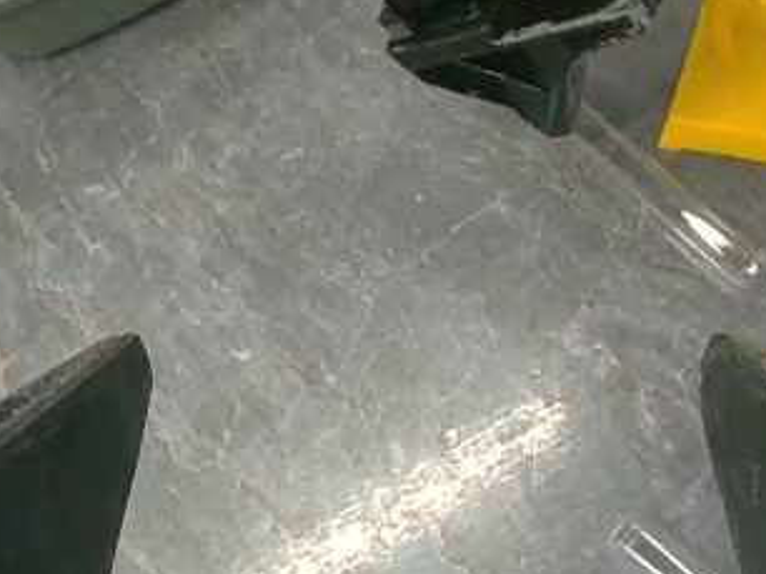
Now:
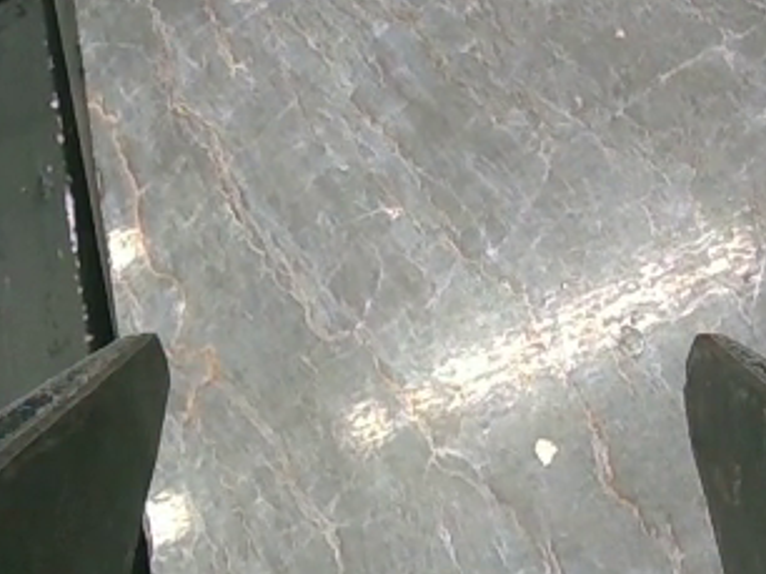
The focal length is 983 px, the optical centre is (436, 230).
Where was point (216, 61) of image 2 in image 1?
[74, 243]
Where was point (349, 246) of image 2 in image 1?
[206, 388]
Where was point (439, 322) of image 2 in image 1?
[290, 441]
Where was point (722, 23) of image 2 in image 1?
[495, 185]
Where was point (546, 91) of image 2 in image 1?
[364, 246]
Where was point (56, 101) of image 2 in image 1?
out of view
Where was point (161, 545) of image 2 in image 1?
out of view
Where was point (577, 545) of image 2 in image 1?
out of view
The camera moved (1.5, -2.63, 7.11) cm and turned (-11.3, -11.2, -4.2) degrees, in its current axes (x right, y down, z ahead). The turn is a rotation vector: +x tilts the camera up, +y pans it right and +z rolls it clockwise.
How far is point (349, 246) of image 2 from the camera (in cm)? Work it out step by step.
In image 1: (206, 388)
Lens distortion: small
With the camera's turn undone = (206, 388) rotated by (11.3, 11.2, 4.2) degrees = (400, 181)
Parallax in y = 181 - 246 = -65 px
Pixels from centre = 181 - 230 = -49 px
Depth = (focal length * move down - pixels from centre * move ahead) / parallax = (983 * (-2.63) - (-49) * 7.11) / (-65) = (-2585.29 - (-348.39)) / (-65) = -2236.9 / (-65) = 34.4 cm
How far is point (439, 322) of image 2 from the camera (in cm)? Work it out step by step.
In image 1: (290, 441)
Lens distortion: small
With the camera's turn undone = (290, 441) rotated by (11.3, 11.2, 4.2) degrees = (477, 239)
Parallax in y = 239 - 322 = -83 px
Pixels from centre = 239 - 230 = 9 px
Depth = (focal length * move down - pixels from centre * move ahead) / parallax = (983 * (-2.63) - 9 * 7.11) / (-83) = (-2585.29 - 63.99) / (-83) = -2649.28 / (-83) = 31.9 cm
